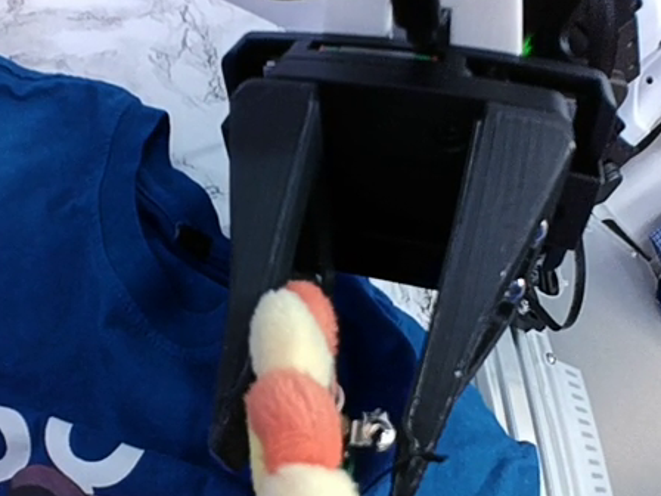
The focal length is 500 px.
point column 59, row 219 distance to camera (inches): 7.0
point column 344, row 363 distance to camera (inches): 8.4
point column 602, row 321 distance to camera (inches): 18.6
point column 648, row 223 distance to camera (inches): 27.3
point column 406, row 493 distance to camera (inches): 3.0
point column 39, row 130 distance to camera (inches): 7.7
